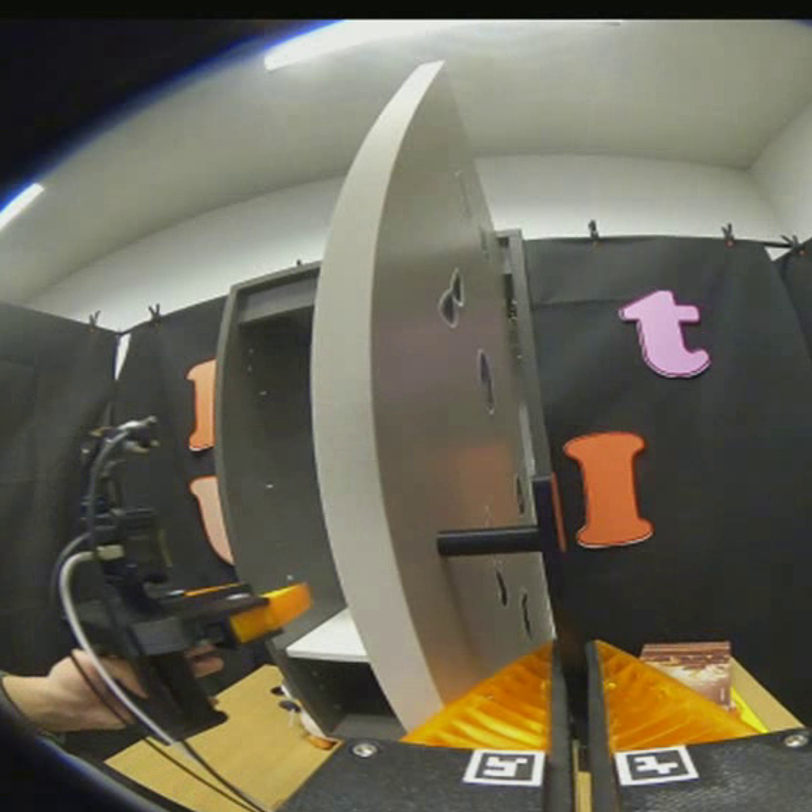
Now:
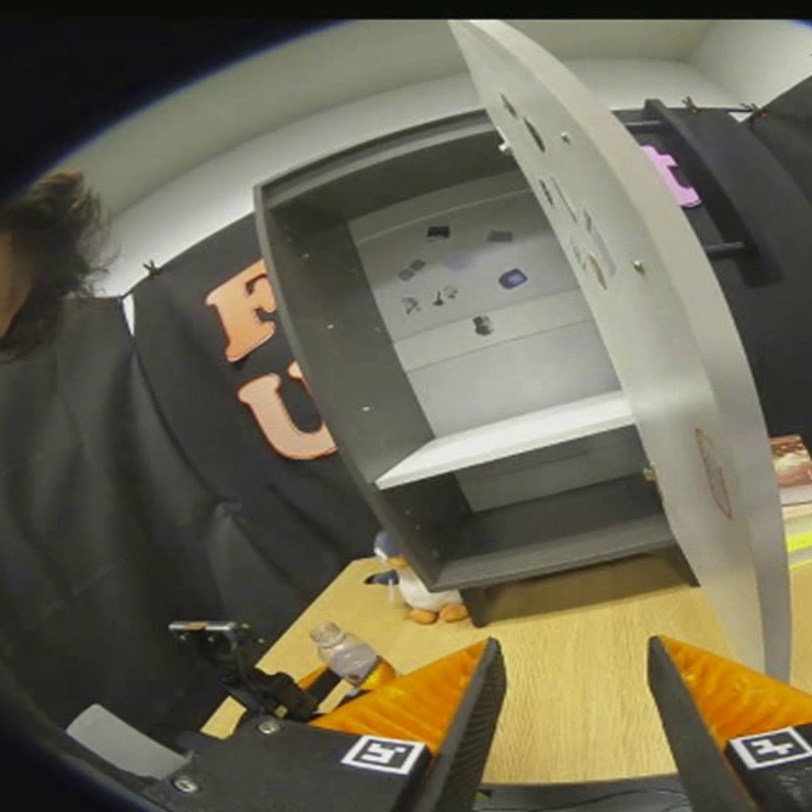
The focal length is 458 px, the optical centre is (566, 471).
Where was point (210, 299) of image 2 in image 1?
[192, 373]
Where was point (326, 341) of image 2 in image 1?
[263, 499]
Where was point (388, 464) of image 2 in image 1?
[299, 628]
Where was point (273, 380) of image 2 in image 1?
[228, 481]
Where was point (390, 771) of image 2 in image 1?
on the gripper
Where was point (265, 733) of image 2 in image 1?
on the gripper
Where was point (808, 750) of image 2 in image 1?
on the gripper
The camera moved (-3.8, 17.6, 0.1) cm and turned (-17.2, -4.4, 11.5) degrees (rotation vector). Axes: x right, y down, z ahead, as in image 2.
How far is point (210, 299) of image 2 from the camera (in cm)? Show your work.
Match in image 1: (192, 373)
Lens distortion: too large to triangulate
Estimated depth ≈ 92.1 cm
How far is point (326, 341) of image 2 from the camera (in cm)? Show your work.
Match in image 1: (263, 499)
Lens distortion: too large to triangulate
Estimated depth ≈ 59.3 cm
